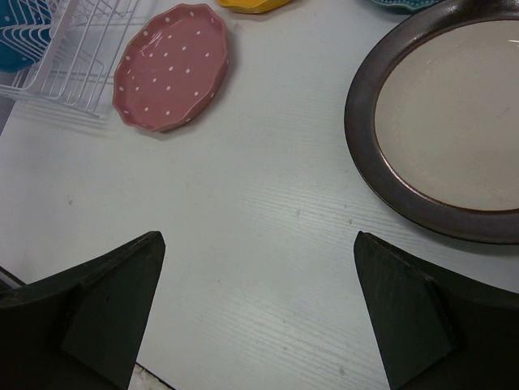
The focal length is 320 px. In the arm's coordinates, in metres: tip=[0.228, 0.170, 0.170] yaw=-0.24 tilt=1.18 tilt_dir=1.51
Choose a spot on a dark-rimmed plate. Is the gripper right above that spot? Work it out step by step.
Dark-rimmed plate: pixel (473, 225)
Spot straight below the gripper: (334, 263)
Gap right in the image ≈ 0.111 m
Gap up in the image ≈ 0.022 m
Image right, in the arm's axes = (cos(yaw), sin(yaw)) = (cos(-0.24), sin(-0.24)) = (0.971, -0.238)
Image up, in the arm's axes = (-sin(yaw), cos(yaw)) = (0.238, 0.971)
Move = gap right * image right + gap up * image up = 0.111 * (0.971, -0.238) + 0.022 * (0.238, 0.971) = (0.113, -0.005) m
New position = tip + move = (0.228, 0.170) + (0.113, -0.005) = (0.341, 0.165) m
Distance to move = sqrt(0.113^2 + (-0.005)^2) = 0.113 m
Lined up (within 0.02 m)? 0.113 >= 0.02, so no
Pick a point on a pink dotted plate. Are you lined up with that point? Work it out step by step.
Pink dotted plate: pixel (172, 69)
Spot straight below the gripper: (334, 263)
Gap right in the image ≈ -0.205 m
Gap up in the image ≈ 0.273 m
Image right, in the arm's axes = (cos(yaw), sin(yaw)) = (cos(-0.24), sin(-0.24)) = (0.971, -0.238)
Image up, in the arm's axes = (-sin(yaw), cos(yaw)) = (0.238, 0.971)
Move = gap right * image right + gap up * image up = -0.205 * (0.971, -0.238) + 0.273 * (0.238, 0.971) = (-0.134, 0.314) m
New position = tip + move = (0.228, 0.170) + (-0.134, 0.314) = (0.094, 0.484) m
Distance to move = sqrt((-0.134)^2 + 0.314^2) = 0.341 m
Lined up (within 0.02 m)? 0.341 >= 0.02, so no
